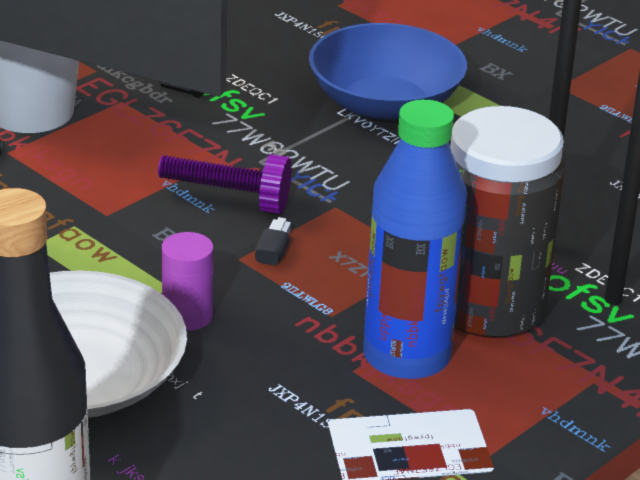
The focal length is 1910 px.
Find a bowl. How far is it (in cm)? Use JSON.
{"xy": [386, 67], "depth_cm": 142.7}
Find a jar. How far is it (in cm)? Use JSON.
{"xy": [506, 218], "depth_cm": 111.4}
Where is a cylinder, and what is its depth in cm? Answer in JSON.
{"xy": [189, 277], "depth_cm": 114.3}
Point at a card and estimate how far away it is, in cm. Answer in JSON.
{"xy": [410, 445], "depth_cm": 108.4}
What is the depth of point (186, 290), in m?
1.148
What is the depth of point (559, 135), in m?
1.123
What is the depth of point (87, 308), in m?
1.159
